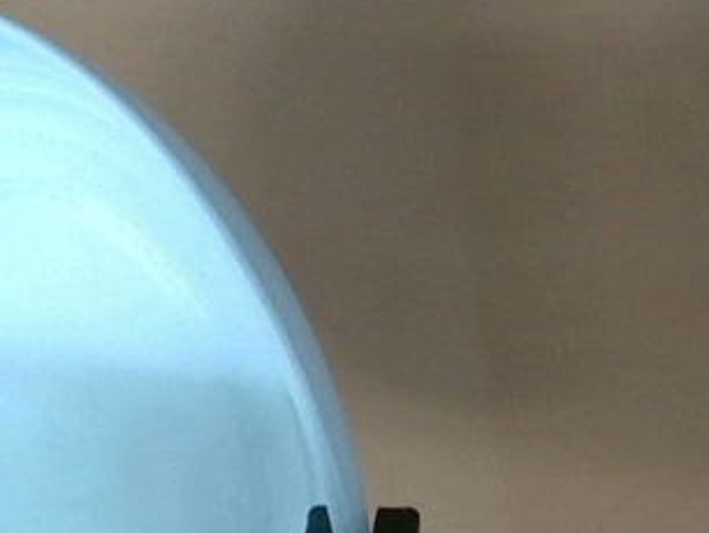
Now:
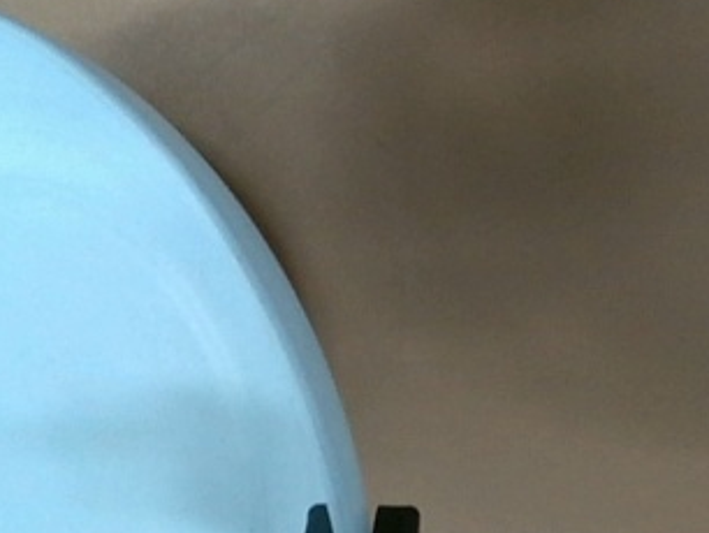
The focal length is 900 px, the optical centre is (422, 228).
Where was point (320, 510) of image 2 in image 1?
on the gripper
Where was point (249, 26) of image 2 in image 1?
out of view
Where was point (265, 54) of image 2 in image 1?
hidden
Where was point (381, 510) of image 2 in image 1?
on the gripper
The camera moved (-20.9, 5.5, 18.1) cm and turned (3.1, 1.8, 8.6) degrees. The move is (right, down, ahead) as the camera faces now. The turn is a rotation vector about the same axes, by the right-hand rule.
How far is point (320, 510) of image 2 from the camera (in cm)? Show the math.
Same point in image 1: it moves with the camera, so can't triangulate
Estimated depth ≈ 15.7 cm
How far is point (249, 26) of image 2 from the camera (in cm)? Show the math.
Same point in image 1: out of view, so can't triangulate
Estimated depth ≈ 32.8 cm
